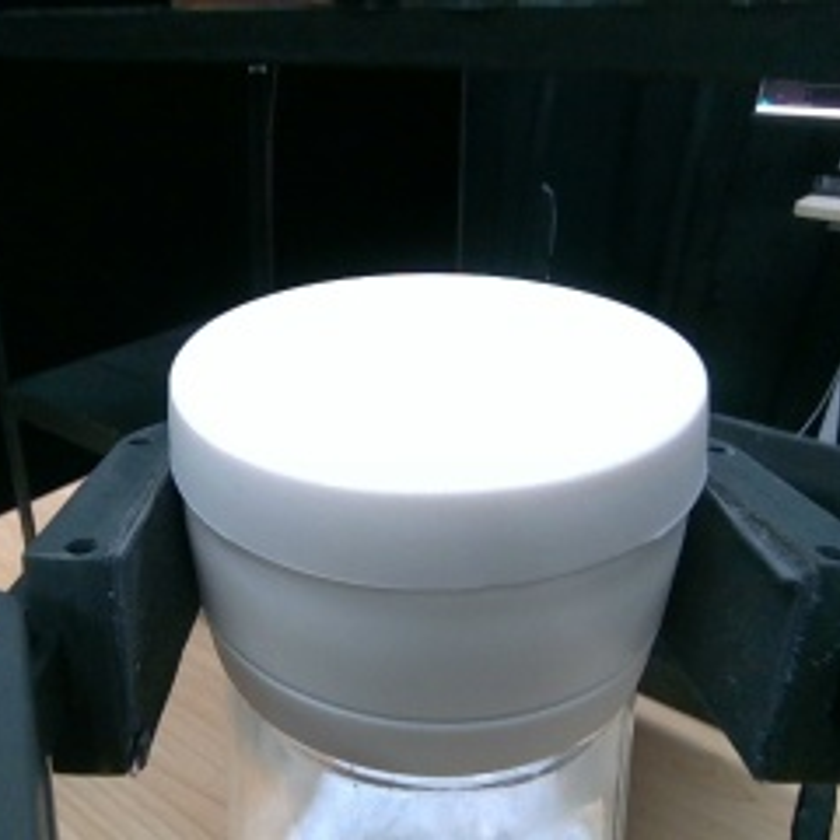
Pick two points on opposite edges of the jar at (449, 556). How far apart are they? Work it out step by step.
True span ≈ 4.7 cm
Endpoints: (194, 556), (677, 556)
Span in the image = 677 − 194 = 483 px
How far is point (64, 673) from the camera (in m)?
0.070
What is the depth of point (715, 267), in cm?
184.1
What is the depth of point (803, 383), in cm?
176.8
